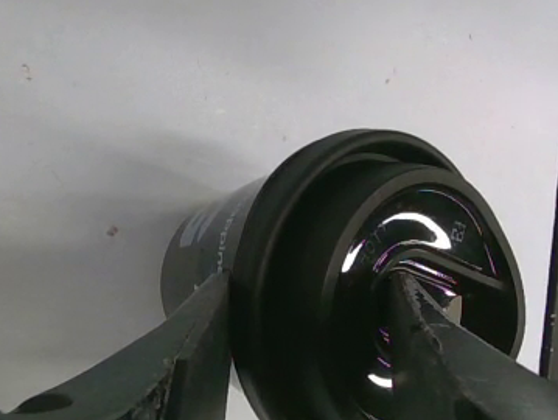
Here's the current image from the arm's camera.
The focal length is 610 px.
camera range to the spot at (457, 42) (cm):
30.7
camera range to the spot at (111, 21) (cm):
22.0
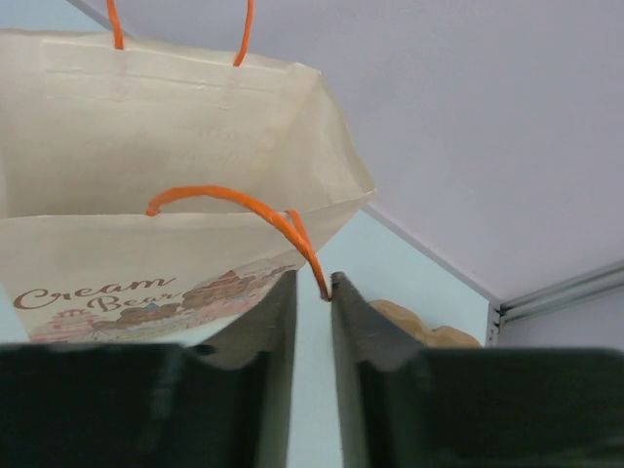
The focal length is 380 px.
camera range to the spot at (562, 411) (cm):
3.1
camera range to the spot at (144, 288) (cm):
24.2
